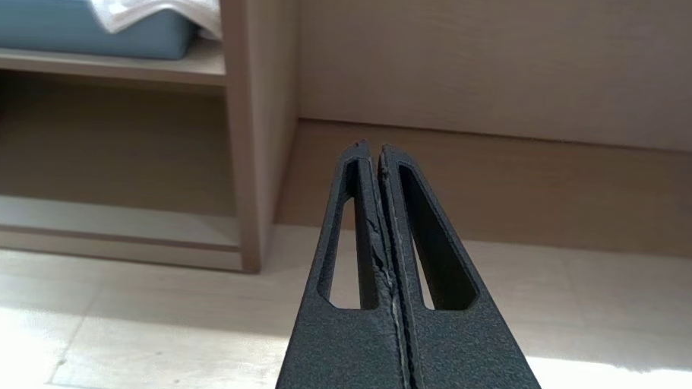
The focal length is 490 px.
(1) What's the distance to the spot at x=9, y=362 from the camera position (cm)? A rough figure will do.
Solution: 79 cm from the camera.
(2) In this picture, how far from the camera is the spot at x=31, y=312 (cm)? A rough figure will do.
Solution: About 86 cm from the camera.
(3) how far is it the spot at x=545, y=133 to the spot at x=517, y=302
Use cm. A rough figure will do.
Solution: I get 57 cm.
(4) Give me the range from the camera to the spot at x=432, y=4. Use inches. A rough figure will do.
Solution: It's roughly 44 in from the lens.
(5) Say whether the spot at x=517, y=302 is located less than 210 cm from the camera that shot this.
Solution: yes
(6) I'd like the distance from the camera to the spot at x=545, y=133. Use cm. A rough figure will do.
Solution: Estimated at 132 cm.
